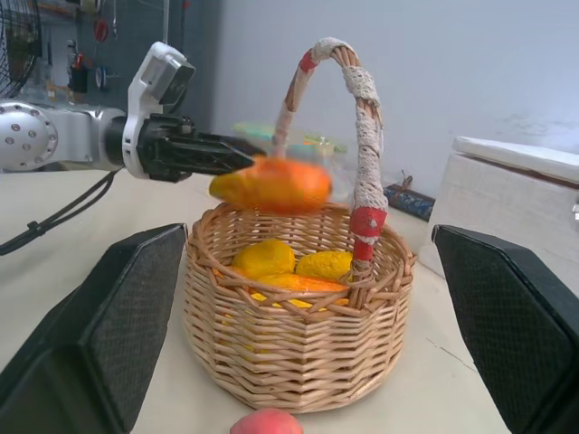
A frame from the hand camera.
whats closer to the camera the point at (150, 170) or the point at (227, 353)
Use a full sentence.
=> Of the point at (150, 170) and the point at (227, 353), nearest the camera position is the point at (227, 353).
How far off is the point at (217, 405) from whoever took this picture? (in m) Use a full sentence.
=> Along the camera's viewing axis, the point at (217, 405) is 0.254 m out.
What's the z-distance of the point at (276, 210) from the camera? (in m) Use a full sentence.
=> The estimated depth of the point at (276, 210) from the camera is 0.294 m.
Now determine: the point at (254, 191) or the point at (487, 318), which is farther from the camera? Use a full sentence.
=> Ranking the point at (254, 191) and the point at (487, 318) by depth, the farther comes out as the point at (254, 191).
